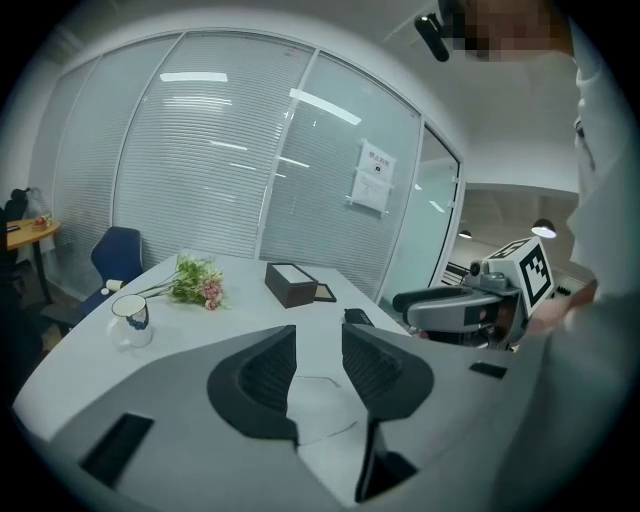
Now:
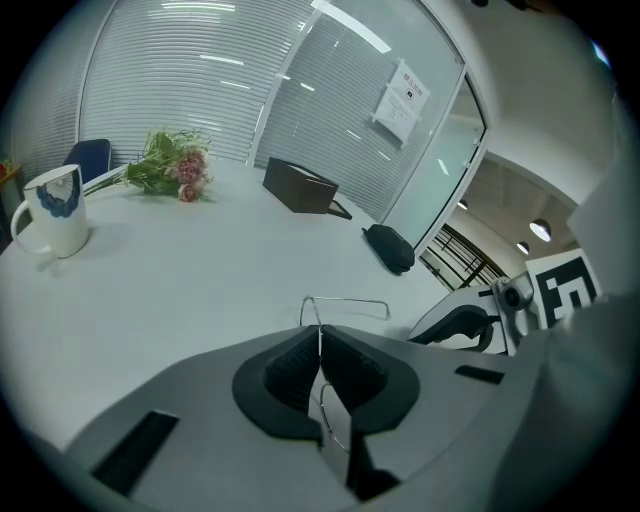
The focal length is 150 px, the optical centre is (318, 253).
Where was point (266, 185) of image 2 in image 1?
[267, 283]
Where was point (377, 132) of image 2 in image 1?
[357, 210]
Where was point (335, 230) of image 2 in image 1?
[321, 316]
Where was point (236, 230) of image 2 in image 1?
[244, 332]
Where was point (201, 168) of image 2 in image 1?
[219, 289]
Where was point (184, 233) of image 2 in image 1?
[213, 337]
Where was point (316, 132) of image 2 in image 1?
[306, 224]
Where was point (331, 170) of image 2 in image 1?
[323, 251]
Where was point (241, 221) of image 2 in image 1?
[248, 324]
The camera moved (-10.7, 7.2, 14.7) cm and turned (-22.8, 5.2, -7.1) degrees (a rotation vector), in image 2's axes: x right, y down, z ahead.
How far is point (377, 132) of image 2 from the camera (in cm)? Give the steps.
Match in image 1: (357, 210)
Lens distortion: too large to triangulate
Depth by eye ≈ 75.0 cm
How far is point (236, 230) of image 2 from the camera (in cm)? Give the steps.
Match in image 1: (244, 332)
Lens distortion: too large to triangulate
Depth by eye ≈ 22.3 cm
